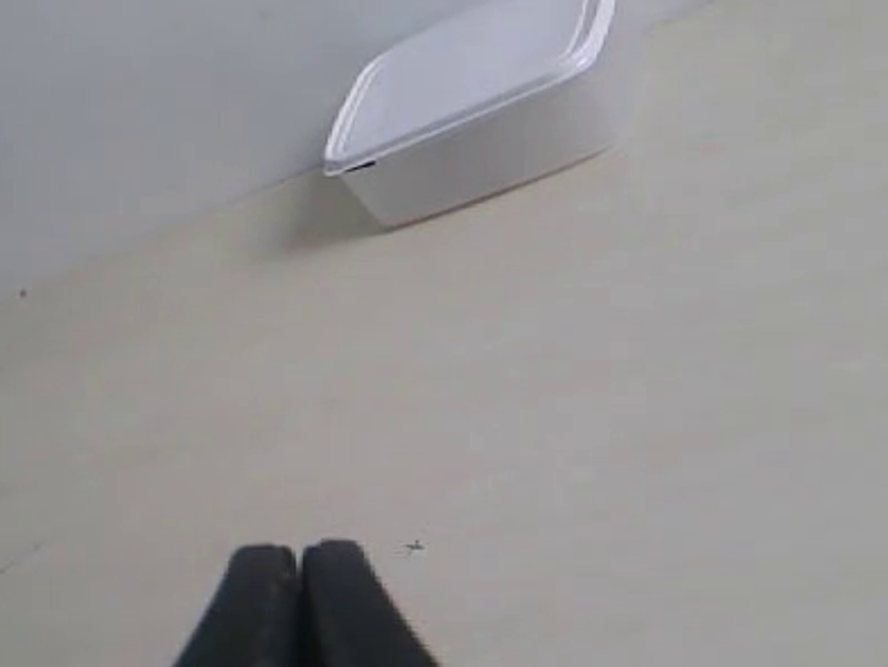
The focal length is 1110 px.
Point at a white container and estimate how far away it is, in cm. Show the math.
Position in the image: (507, 93)
Edges: (326, 166), (624, 42)
Size in the image = sqrt((624 - 326)**2 + (166 - 42)**2) = 323 px
Real size ~ 18.6 cm
Depth = focal length * real size / size in the image = 1110 * 18.6 / 323 = 63.9 cm
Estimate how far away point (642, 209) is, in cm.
57.0
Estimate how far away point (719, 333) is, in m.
0.475
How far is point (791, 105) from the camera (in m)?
0.558
